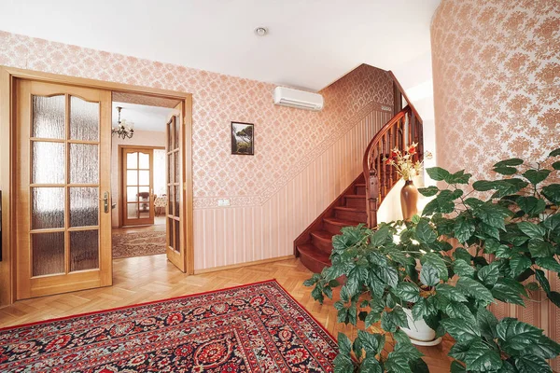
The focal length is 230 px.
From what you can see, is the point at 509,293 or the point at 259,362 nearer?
the point at 509,293

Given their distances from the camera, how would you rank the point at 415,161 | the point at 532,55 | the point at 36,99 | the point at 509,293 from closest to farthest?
the point at 509,293, the point at 532,55, the point at 36,99, the point at 415,161

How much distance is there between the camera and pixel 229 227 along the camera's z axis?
10.6 ft

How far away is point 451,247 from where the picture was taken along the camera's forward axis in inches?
46.3

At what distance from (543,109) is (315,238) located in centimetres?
280

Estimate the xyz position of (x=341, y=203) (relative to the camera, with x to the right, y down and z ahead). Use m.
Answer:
(1.09, 0.31, 4.11)

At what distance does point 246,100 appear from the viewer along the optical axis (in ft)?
10.9

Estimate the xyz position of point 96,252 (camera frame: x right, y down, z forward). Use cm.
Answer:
(-210, 75, 263)

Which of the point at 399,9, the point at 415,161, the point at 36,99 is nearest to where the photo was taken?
the point at 399,9

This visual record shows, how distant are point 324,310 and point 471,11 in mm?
2523

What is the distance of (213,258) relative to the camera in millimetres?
3107

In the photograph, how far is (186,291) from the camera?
253 centimetres

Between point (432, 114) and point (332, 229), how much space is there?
2.01 m

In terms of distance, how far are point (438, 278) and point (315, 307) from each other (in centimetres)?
144

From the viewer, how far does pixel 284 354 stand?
4.99 ft

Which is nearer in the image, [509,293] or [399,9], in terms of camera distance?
[509,293]

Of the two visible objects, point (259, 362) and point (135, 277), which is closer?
point (259, 362)

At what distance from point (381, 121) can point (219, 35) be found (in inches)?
141

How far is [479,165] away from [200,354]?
88.6 inches

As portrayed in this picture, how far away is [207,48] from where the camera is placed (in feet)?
8.52

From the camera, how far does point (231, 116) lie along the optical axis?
3.22 m

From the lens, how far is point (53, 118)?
2498 mm

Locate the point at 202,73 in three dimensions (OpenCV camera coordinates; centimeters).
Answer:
(-104, -151, 305)
